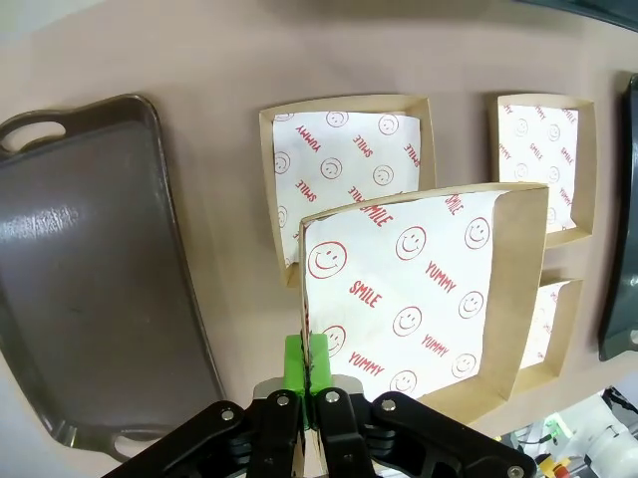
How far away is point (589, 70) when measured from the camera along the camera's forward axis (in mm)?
282

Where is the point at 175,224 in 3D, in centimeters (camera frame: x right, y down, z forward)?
(-12.2, -1.6, 29.2)

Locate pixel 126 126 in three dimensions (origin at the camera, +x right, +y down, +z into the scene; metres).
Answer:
(-0.165, -0.100, 0.268)

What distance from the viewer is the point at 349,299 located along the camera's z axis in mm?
154

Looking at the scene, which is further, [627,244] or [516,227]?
[627,244]

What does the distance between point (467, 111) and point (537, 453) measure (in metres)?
0.848

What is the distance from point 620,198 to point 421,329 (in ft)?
1.212

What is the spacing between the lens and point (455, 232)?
0.167m

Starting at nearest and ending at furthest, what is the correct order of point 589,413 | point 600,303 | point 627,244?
point 627,244 → point 600,303 → point 589,413

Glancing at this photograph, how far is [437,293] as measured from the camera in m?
0.172

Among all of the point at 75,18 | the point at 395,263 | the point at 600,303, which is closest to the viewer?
the point at 395,263

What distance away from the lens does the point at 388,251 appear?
154mm

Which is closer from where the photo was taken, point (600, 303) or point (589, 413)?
point (600, 303)

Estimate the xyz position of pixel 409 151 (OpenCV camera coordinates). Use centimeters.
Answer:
(7.8, -7.9, 29.7)

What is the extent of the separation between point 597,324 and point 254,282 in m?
0.458

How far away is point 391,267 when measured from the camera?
15.7 centimetres

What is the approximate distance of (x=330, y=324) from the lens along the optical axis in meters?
0.154

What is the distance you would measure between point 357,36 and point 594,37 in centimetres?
28.6

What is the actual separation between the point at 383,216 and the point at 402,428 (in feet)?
0.284

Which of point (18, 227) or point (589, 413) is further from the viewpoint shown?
point (589, 413)

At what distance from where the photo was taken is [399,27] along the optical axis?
264 millimetres

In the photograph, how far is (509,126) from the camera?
291mm

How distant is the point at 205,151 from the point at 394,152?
0.158 m
